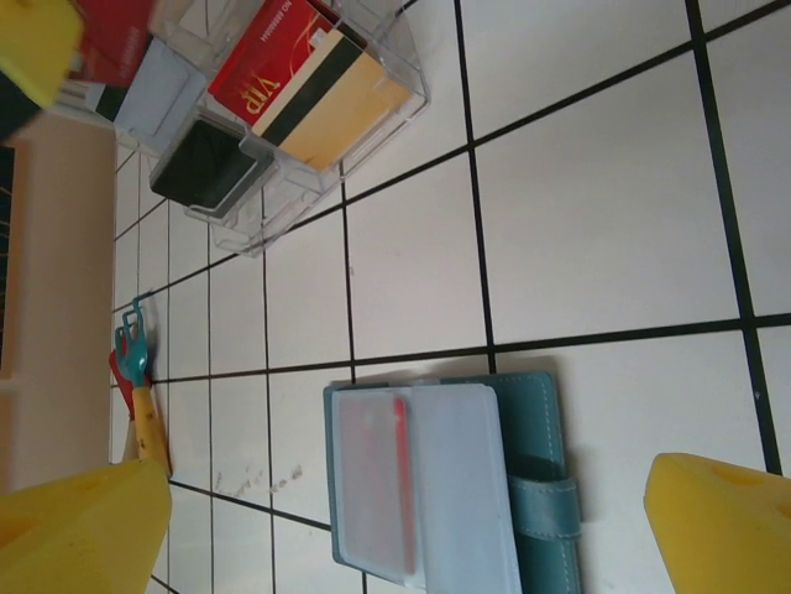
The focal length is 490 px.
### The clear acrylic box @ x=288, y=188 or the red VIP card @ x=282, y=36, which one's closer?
Should be the red VIP card.

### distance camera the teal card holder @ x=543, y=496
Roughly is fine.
It's 18 centimeters away.

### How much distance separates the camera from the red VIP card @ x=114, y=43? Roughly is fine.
Approximately 21 centimeters.

